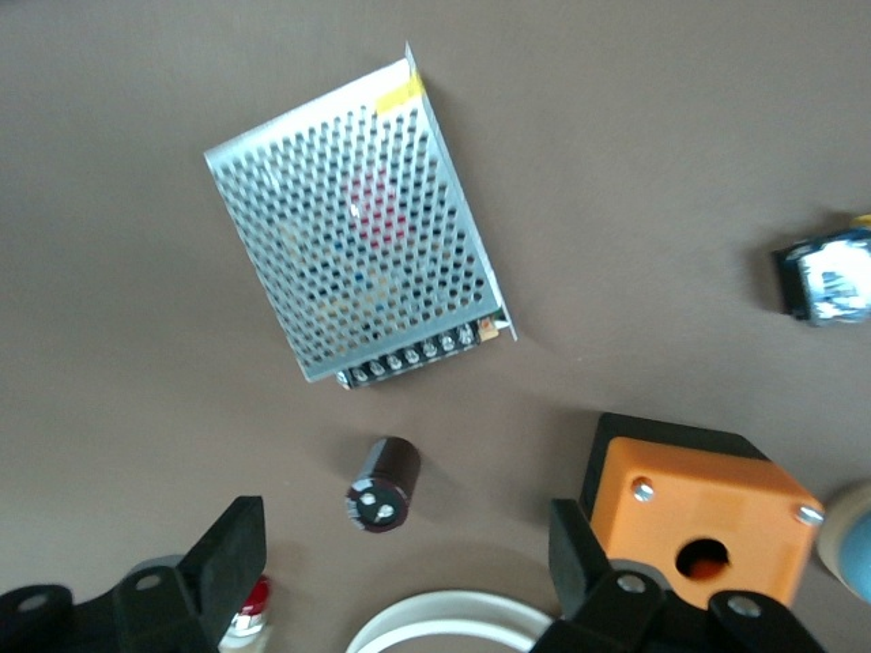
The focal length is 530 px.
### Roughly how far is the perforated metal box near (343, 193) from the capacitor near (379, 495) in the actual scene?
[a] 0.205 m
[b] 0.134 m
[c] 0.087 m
[b] 0.134 m

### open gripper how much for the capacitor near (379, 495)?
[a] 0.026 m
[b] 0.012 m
[a] 0.026 m

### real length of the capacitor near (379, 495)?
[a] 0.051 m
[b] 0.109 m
[a] 0.051 m

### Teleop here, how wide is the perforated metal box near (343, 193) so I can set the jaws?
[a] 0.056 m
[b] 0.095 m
[b] 0.095 m

